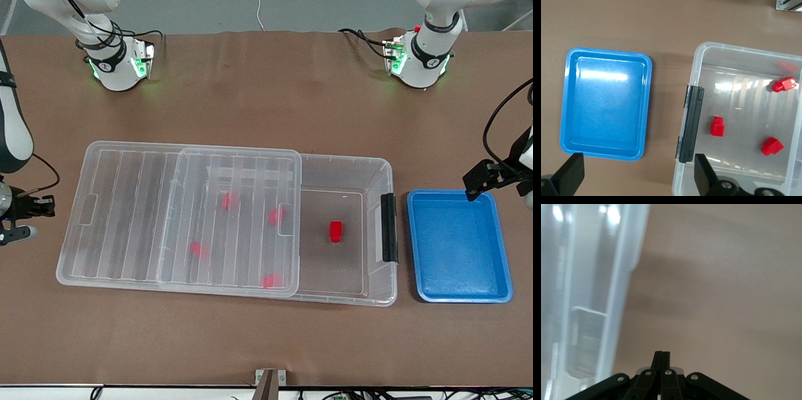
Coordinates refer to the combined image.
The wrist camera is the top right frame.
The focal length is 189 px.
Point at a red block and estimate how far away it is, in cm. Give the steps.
Location: (717, 127)
Opposite edges: (716, 136), (718, 116)
Size in the image = sqrt((718 - 716)^2 + (136 - 116)^2) = 20 px
Real size: about 6.0 cm
Distance = focal length * real size / size in the image = 189 * 6.0 / 20 = 56.7 cm
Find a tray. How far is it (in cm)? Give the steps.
Location: (608, 103)
Opposite edges: (600, 158), (610, 50)
Size in the image = sqrt((610 - 600)^2 + (158 - 50)^2) = 108 px
Real size: about 33.2 cm
Distance = focal length * real size / size in the image = 189 * 33.2 / 108 = 58.1 cm
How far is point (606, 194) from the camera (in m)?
0.62
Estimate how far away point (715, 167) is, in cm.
60.4
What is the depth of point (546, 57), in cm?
60.1
